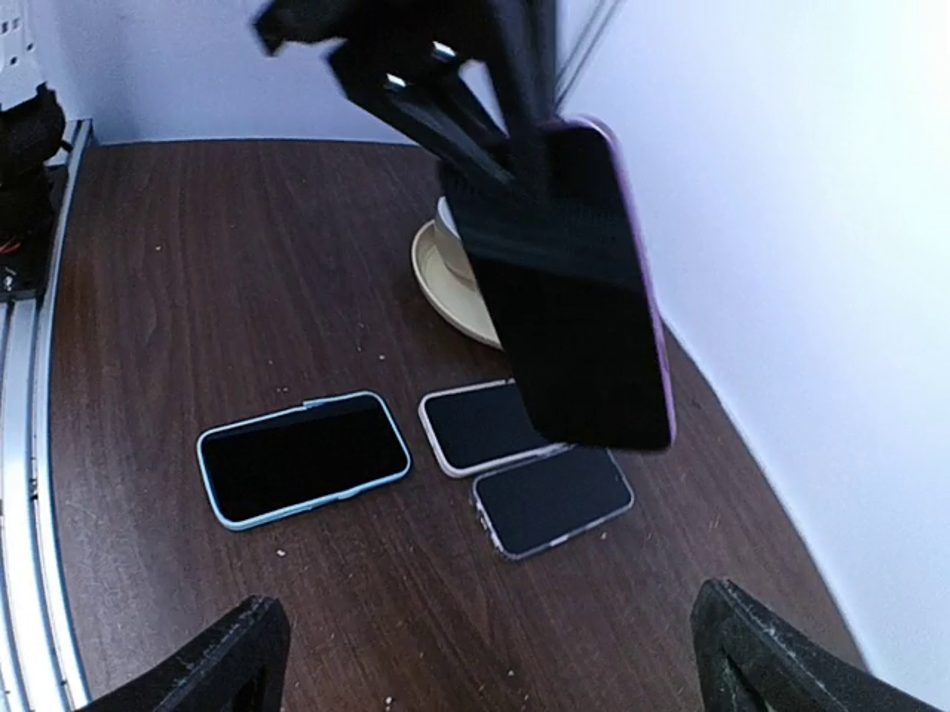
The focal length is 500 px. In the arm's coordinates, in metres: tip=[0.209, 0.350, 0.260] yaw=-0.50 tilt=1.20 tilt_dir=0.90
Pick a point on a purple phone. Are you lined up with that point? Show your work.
Purple phone: pixel (558, 263)
Where the gripper would land if lowered vertically: (334, 688)
Gap right in the picture ≈ 0.026 m
Gap up in the picture ≈ 0.123 m
Picture right, in the arm's axes = (cos(yaw), sin(yaw)) = (cos(-0.50), sin(-0.50)) = (0.878, -0.479)
Picture up, in the arm's axes = (-sin(yaw), cos(yaw)) = (0.479, 0.878)
Move = gap right · picture right + gap up · picture up = 0.026 · (0.878, -0.479) + 0.123 · (0.479, 0.878) = (0.082, 0.096) m
Goal = tip + move = (0.209, 0.350) + (0.082, 0.096) = (0.291, 0.446) m
Distance to move = √(0.082² + 0.096²) = 0.126 m
Lined up (within 0.02 m)? 0.126 ≥ 0.02, so no
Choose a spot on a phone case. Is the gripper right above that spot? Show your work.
Phone case: pixel (285, 512)
Where the gripper would land if lowered vertically: (334, 688)
Gap right in the picture ≈ -0.048 m
Gap up in the picture ≈ 0.111 m
Picture right, in the arm's axes = (cos(yaw), sin(yaw)) = (cos(-0.50), sin(-0.50)) = (0.878, -0.479)
Picture up, in the arm's axes = (-sin(yaw), cos(yaw)) = (0.479, 0.878)
Move = gap right · picture right + gap up · picture up = -0.048 · (0.878, -0.479) + 0.111 · (0.479, 0.878) = (0.011, 0.120) m
Goal = tip + move = (0.209, 0.350) + (0.011, 0.120) = (0.220, 0.470) m
Distance to move = √(0.011² + 0.120²) = 0.121 m
Lined up (within 0.02 m)? 0.121 ≥ 0.02, so no
